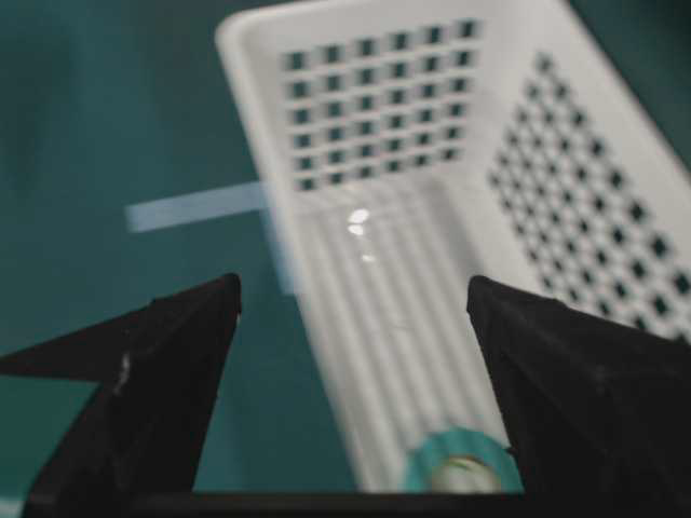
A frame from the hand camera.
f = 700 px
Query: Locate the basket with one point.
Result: (400, 120)
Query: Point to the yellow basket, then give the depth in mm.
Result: Yellow basket not visible.
